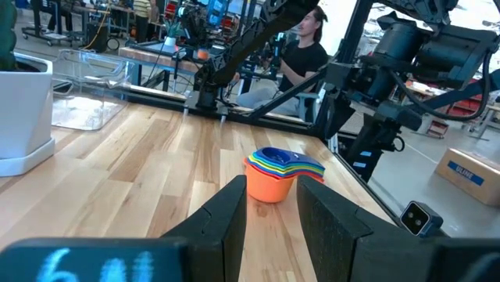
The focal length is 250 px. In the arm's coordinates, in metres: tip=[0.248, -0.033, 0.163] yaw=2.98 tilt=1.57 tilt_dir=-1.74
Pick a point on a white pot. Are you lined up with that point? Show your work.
White pot: at (26, 142)
Spot straight below the gripper: below the image
Gap right in the image: about -0.288 m
Gap up in the image: about 0.215 m
Image right, in the arm's axes = (cos(yaw), sin(yaw)) = (cos(2.98), sin(2.98)) = (-0.987, 0.161)
Image up, in the arm's axes = (-sin(yaw), cos(yaw)) = (-0.161, -0.987)
Move = gap right * image right + gap up * image up = -0.288 * (-0.987, 0.161) + 0.215 * (-0.161, -0.987) = (0.250, -0.259) m
New position = tip + move = (0.248, -0.033) + (0.250, -0.259) = (0.498, -0.292) m
Length of the move = sqrt(0.250^2 + (-0.259)^2) = 0.360 m
Lined up (within 0.02 m)? 0.360 >= 0.02, so no
